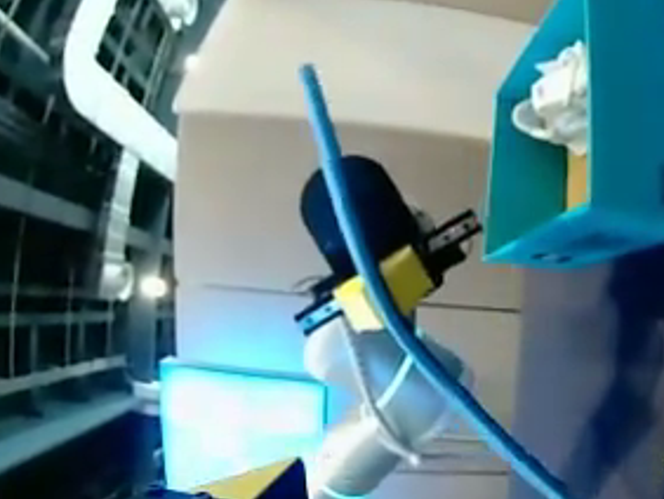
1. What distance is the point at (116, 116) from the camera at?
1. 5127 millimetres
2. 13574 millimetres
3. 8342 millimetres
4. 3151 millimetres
1.
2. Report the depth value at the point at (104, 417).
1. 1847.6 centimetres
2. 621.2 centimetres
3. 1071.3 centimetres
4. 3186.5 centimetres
2.
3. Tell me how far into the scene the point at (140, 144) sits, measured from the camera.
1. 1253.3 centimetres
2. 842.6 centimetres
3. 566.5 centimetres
3.
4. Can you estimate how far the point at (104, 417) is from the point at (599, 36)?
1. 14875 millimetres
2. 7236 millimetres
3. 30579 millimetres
2.
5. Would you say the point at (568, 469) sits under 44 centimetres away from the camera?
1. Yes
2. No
2.
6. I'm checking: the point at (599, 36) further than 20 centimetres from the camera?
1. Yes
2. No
1.
